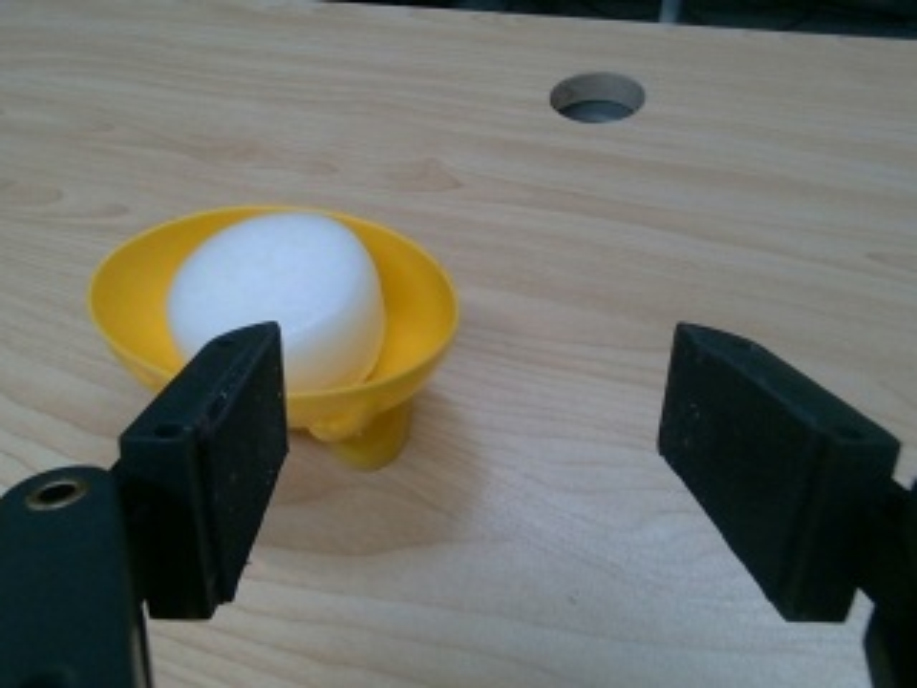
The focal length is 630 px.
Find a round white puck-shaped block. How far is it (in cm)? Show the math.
Position in the image: (282, 268)
Opposite edges: (167, 302), (382, 302)
Apparent span = 382 - 167 = 215 px
Actual span ≈ 6.6 cm
Depth = focal length * actual span / apparent span = 630 * 6.6 / 215 = 19.3 cm
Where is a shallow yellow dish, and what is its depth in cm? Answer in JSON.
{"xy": [359, 417], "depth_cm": 17.7}
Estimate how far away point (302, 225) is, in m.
0.20
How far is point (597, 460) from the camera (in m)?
0.20
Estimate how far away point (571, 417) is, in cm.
21.6
